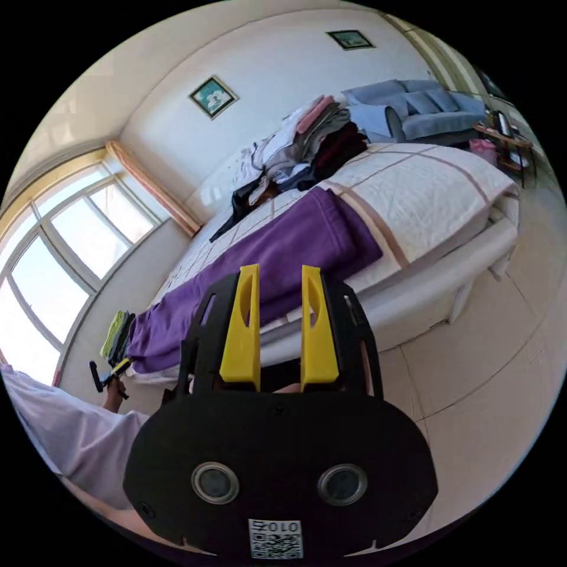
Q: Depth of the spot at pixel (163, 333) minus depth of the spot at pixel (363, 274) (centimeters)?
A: Approx. 21.6 cm
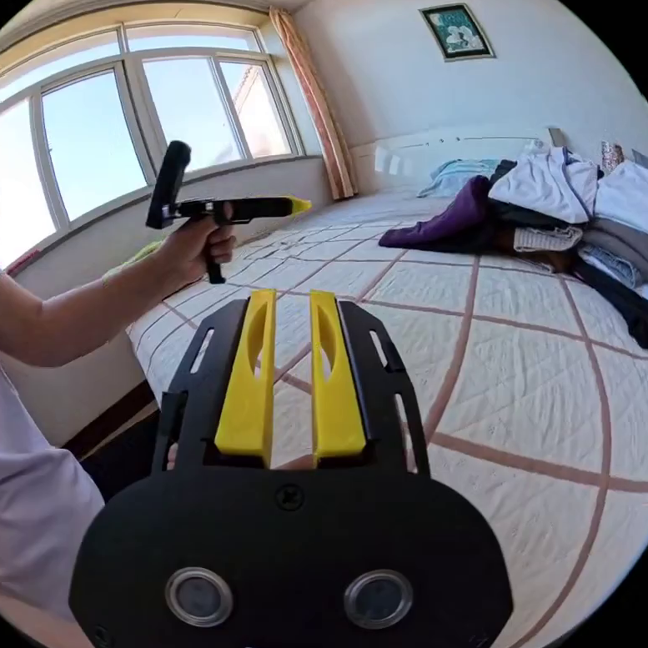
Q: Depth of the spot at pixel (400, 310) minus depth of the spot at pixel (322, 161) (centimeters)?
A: Approx. -137.3 cm
